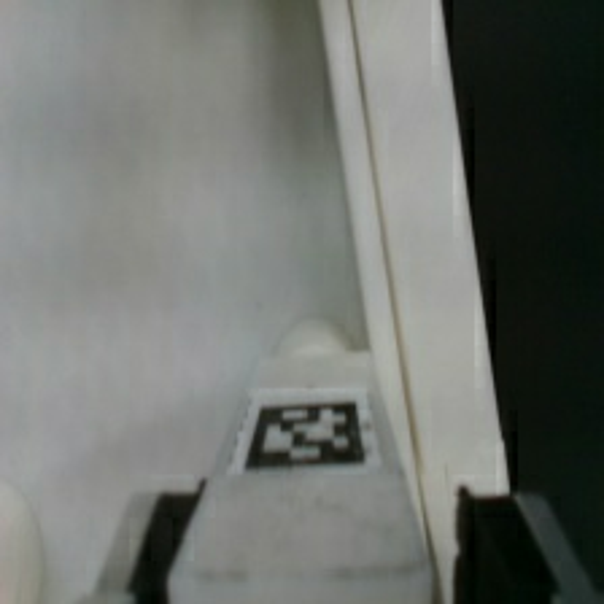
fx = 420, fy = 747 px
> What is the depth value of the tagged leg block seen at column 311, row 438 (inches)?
I'd say 3.1 in.
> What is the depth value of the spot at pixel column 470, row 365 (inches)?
I'd say 4.3 in.
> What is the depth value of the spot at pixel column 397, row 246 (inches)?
I'd say 4.2 in.
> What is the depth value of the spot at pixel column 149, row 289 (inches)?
I'd say 5.5 in.
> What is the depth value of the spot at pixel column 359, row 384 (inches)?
I'd say 3.7 in.
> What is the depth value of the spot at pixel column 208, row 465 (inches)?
I'd say 5.6 in.
